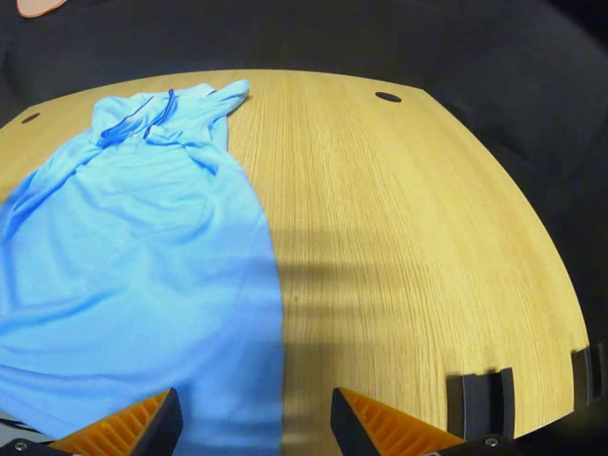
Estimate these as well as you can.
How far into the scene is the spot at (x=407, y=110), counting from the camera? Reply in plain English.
It's roughly 18.4 inches from the lens.

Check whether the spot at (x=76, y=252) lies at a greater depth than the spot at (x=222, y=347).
yes

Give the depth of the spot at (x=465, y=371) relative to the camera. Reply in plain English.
I'd estimate 6.4 inches.

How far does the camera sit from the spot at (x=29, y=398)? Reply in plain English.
4.0 inches.

